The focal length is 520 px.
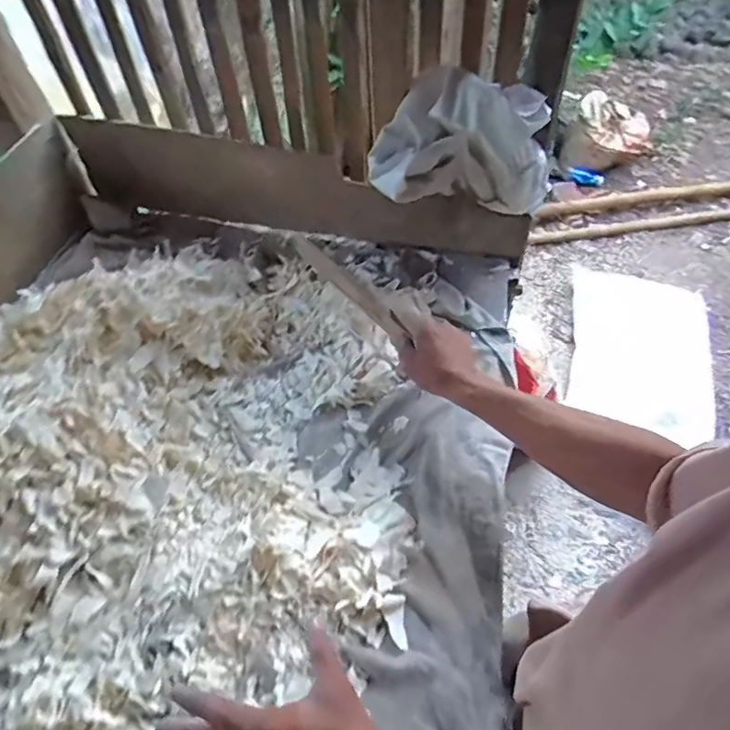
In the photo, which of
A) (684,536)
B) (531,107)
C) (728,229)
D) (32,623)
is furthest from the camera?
(728,229)

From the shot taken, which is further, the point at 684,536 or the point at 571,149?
the point at 571,149

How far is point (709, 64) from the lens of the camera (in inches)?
79.44

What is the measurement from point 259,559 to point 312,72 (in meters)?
0.667

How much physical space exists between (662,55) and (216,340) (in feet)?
7.830

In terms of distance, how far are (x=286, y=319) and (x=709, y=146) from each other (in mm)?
1997

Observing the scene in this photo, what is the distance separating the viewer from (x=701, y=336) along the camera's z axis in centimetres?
163.2

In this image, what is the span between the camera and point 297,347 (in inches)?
29.70

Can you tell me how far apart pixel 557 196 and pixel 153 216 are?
1.577 m

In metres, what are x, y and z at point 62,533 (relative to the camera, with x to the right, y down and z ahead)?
(-0.309, 0.172, 0.540)

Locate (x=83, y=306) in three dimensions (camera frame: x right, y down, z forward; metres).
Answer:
(-0.366, -0.076, 0.681)

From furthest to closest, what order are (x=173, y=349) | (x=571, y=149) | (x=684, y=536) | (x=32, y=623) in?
(x=571, y=149) > (x=173, y=349) > (x=32, y=623) > (x=684, y=536)

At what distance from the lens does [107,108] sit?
2.787ft

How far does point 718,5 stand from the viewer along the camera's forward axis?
201.3cm

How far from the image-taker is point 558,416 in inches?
19.43

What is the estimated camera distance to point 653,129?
6.431 feet

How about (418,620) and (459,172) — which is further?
(459,172)

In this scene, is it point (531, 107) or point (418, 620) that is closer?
point (418, 620)

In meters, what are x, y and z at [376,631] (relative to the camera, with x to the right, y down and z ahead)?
(0.012, 0.262, 0.516)

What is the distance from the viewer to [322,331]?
761mm

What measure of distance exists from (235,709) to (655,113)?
241.9 centimetres

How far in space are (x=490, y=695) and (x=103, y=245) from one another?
857mm

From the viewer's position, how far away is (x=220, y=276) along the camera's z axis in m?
0.809
